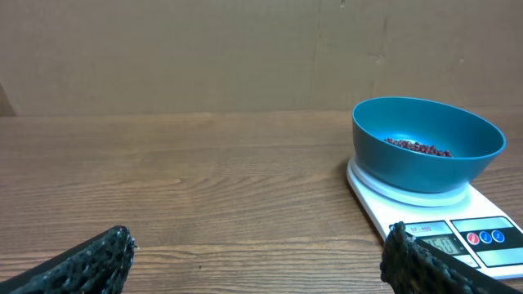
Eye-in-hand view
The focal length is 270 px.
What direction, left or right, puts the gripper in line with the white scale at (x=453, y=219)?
right

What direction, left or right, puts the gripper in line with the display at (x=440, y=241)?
right

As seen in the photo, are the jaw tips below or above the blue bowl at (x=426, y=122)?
below

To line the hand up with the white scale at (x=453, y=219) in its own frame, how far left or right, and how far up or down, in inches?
right by 8.5, down by 5.2

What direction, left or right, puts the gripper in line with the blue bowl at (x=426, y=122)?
right

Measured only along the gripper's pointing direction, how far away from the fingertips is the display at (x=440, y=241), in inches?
5.3

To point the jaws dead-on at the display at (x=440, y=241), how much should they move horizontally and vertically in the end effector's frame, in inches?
right by 7.4, down by 5.4

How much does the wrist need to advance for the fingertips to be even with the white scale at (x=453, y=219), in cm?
16.2

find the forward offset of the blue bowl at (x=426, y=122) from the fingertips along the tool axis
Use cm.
30.1

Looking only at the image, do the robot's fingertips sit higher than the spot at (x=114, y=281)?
yes

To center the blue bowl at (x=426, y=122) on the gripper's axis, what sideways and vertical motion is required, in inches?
right by 9.6, down by 2.6

